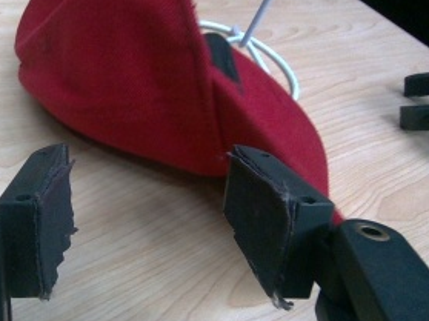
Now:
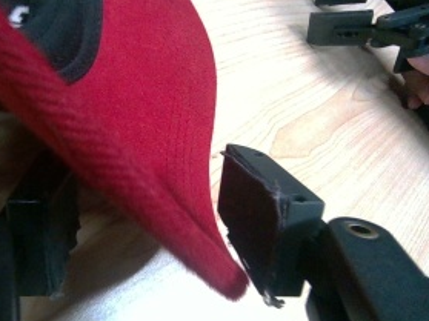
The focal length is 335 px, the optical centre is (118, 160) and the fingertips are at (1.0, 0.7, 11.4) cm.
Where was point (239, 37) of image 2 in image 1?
[339, 128]
